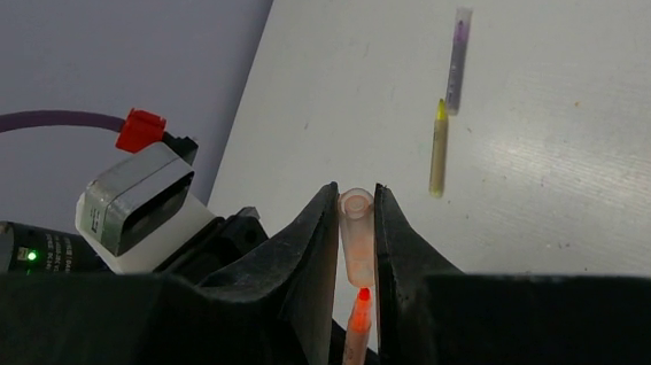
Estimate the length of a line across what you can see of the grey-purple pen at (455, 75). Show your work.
Real size: about 12.1 cm
Edge pixels: (450, 114), (465, 8)
Size in pixels = sqrt((465 - 450)^2 + (114 - 8)^2) = 107 px
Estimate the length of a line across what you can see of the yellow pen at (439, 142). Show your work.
Real size: about 10.3 cm
Edge pixels: (435, 196), (443, 100)
Size in pixels = sqrt((443 - 435)^2 + (196 - 100)^2) = 96 px
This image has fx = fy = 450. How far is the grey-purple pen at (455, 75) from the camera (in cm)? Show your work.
Distance = focal length * real size / size in pixels = 450 * 12.1 / 107 = 50.9 cm
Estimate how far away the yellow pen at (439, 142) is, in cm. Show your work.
Distance = focal length * real size / size in pixels = 450 * 10.3 / 96 = 48.3 cm
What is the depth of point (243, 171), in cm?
75.4
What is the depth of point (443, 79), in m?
0.499
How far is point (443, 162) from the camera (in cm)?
47.3
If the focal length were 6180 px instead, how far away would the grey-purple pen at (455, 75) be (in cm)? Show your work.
Distance = focal length * real size / size in pixels = 6180 * 12.1 / 107 = 698.9 cm
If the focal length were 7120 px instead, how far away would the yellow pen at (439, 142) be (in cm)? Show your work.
Distance = focal length * real size / size in pixels = 7120 * 10.3 / 96 = 763.9 cm
